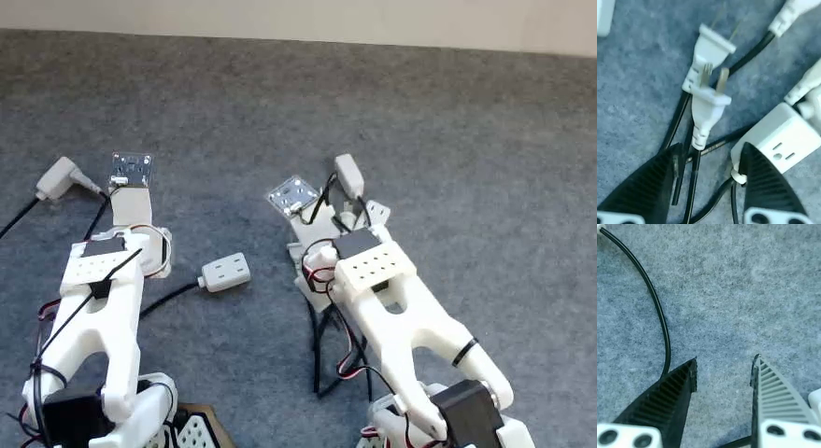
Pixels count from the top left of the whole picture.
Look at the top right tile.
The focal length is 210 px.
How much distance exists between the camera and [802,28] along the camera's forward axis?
0.430 ft

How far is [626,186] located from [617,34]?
87 mm

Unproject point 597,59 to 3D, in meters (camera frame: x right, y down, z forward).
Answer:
(-0.068, -0.032, 0.126)

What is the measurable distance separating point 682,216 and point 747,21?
146 mm

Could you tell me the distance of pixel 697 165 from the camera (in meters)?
0.15

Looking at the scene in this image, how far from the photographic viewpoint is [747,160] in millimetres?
108

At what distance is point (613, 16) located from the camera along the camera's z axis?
121mm

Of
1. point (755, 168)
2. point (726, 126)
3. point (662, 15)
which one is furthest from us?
point (726, 126)

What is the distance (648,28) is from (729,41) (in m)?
0.05

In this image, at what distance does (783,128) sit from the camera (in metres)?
0.12

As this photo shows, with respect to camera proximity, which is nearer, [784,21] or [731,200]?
[784,21]

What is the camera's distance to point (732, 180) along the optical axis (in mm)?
155

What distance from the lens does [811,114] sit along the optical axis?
135 millimetres

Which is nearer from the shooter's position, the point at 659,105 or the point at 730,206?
the point at 659,105

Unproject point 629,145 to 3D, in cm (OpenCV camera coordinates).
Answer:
(-5.5, 2.3, 14.3)

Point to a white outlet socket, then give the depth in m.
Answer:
(781,137), 0.118 m

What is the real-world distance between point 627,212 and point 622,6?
10.8 centimetres

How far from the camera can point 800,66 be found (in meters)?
0.14
